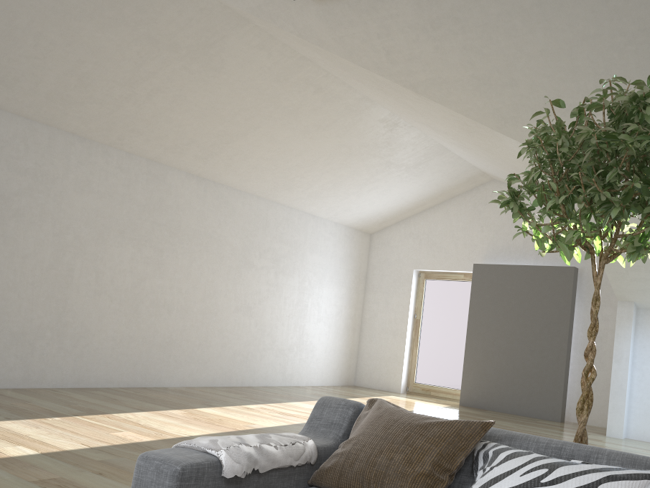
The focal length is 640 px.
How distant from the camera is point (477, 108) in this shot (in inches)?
226

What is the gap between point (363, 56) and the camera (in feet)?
18.7

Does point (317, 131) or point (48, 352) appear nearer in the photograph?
point (48, 352)

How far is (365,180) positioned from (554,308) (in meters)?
3.35

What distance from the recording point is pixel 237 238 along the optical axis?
9.16m

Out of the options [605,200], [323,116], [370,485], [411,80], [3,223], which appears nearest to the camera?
[370,485]

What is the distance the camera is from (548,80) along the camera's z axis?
5131 mm

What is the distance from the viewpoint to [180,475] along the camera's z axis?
5.83ft

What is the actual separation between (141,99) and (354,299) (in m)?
5.58

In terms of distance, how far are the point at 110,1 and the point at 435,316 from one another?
280 inches

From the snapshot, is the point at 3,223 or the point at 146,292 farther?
the point at 146,292

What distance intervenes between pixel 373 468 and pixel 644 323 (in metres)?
6.95

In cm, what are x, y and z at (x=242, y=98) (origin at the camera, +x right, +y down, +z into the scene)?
(-89, -158, 720)

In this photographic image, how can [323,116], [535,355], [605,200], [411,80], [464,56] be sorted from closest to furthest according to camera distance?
[605,200], [464,56], [411,80], [323,116], [535,355]

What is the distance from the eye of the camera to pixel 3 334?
6.70m

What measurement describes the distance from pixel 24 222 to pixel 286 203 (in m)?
3.92

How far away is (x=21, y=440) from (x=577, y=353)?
24.2ft

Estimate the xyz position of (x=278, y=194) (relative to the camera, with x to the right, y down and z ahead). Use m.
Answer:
(-0.68, -0.72, 9.54)

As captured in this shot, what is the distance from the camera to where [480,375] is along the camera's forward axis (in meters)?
9.54

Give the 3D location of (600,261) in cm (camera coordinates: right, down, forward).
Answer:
(106, 6, 239)

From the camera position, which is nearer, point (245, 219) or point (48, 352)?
point (48, 352)

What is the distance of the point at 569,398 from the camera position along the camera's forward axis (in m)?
8.94

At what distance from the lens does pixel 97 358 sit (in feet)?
24.6
